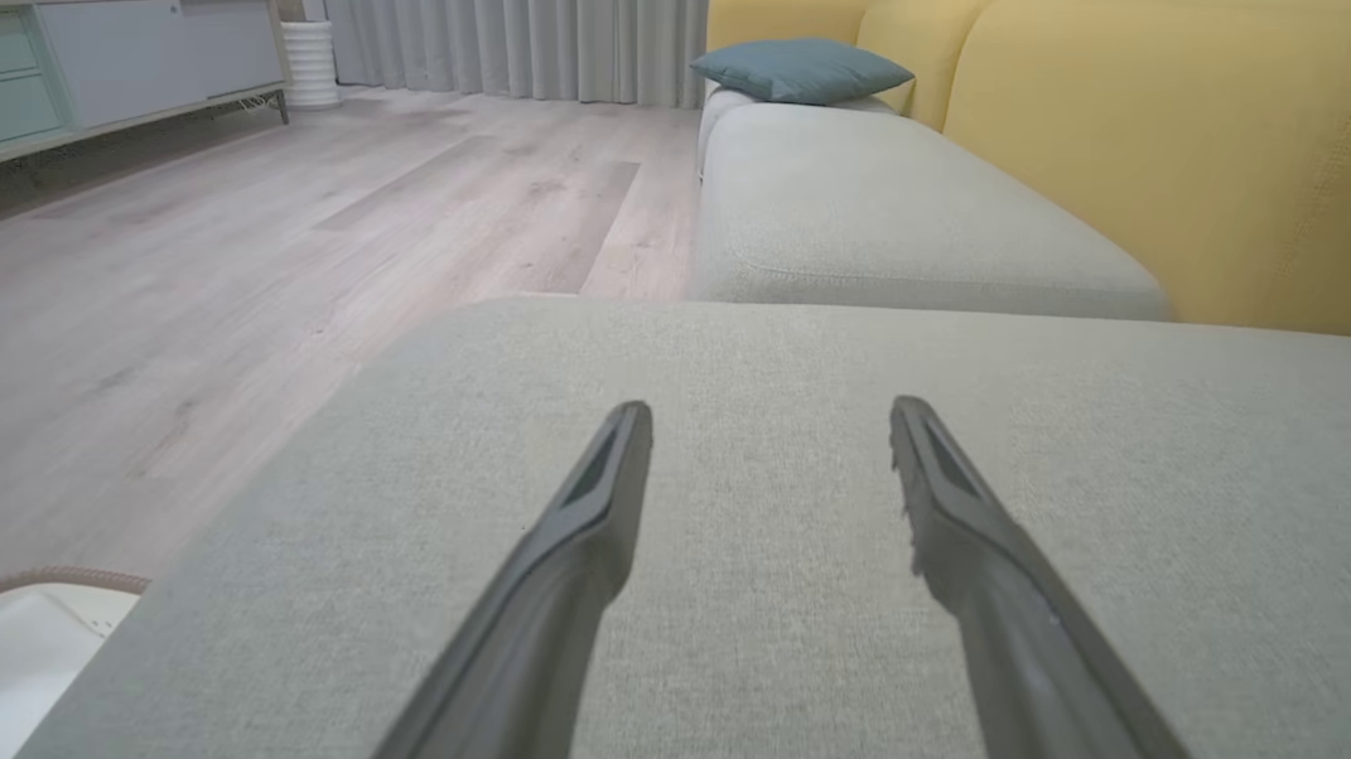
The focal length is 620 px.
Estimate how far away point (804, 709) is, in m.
0.213
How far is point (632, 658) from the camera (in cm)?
22.2
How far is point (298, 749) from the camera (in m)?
0.192
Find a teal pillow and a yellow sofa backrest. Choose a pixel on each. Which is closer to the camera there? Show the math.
Teal pillow: pixel (802, 71), depth ≈ 162.9 cm
Yellow sofa backrest: pixel (1297, 138), depth ≈ 62.0 cm
Comparison: 62.0 < 162.9
Answer: yellow sofa backrest
